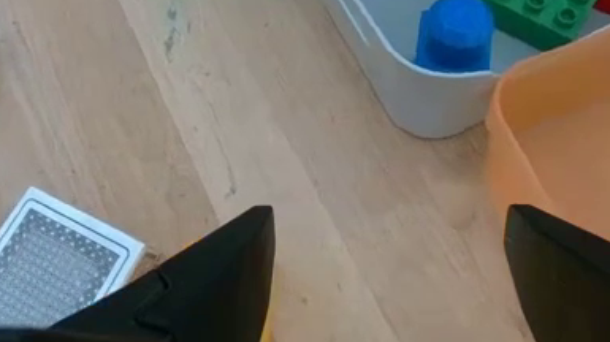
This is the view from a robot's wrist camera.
(1) please estimate depth for the spot at (319, 306)
I need it in inches.
Solution: The spot at (319, 306) sits about 9.0 inches away.
(2) Please tell me the depth of the spot at (160, 19) as seen from the camera. I need it in inches.
Solution: The camera is 11.3 inches from the spot at (160, 19).
(3) I'd like the distance from the camera to the spot at (297, 24). I need it in inches.
Solution: The camera is 10.9 inches from the spot at (297, 24).
(4) What's the z-distance of the spot at (173, 197) from the camera? I need it in inches.
Solution: The spot at (173, 197) sits about 10.0 inches away.
(5) what depth is the spot at (118, 144) at
I need it in inches.
Solution: Roughly 10.5 inches from the viewpoint.
(6) Is distance camera to the spot at (381, 222) smaller than 20 inches? (yes/no)
Solution: yes
(7) distance camera the spot at (160, 257)
I need it in inches.
Solution: It's roughly 9.6 inches from the lens.
(8) Tell me how far it is between the spot at (160, 19) and the spot at (319, 306). I need it in inches.
Solution: About 7.0 inches apart.
